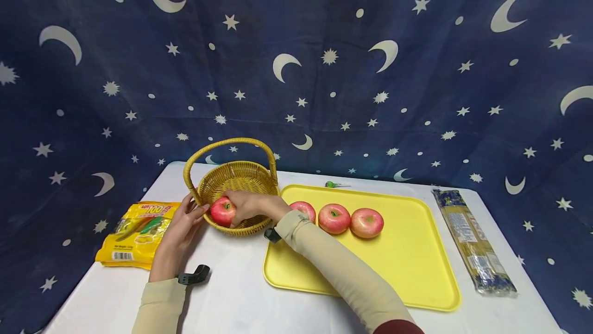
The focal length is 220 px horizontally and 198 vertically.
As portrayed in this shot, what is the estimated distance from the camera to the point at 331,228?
51.9 centimetres

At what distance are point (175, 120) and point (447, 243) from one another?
0.81m

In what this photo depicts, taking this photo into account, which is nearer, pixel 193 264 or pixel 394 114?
pixel 193 264

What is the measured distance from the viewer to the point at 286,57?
1.478 feet

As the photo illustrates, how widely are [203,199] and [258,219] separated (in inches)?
6.18

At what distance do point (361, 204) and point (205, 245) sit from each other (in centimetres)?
42.5

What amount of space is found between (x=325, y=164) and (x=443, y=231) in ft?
1.24

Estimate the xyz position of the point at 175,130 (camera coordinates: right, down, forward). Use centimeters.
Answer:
(-34.8, -12.0, 63.3)

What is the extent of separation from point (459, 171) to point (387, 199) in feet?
0.86

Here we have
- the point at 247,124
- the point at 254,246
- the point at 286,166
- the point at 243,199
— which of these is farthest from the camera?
the point at 286,166

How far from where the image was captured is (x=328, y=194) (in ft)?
2.03

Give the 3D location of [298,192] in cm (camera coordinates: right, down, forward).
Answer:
(1.1, 8.0, 61.3)

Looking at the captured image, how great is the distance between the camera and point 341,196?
61.9 cm

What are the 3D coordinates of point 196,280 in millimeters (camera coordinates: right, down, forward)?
(-201, 257, 444)

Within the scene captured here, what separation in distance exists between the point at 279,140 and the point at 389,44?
37.0 centimetres

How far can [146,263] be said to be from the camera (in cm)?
45.6

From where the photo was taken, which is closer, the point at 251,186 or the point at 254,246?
the point at 254,246

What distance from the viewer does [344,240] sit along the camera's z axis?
21.68 inches

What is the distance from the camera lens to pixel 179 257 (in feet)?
1.51

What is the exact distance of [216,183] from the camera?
644 millimetres

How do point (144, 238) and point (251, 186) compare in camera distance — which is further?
point (251, 186)

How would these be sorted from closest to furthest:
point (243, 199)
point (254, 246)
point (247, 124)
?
1. point (243, 199)
2. point (254, 246)
3. point (247, 124)

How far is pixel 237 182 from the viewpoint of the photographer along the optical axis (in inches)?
26.53
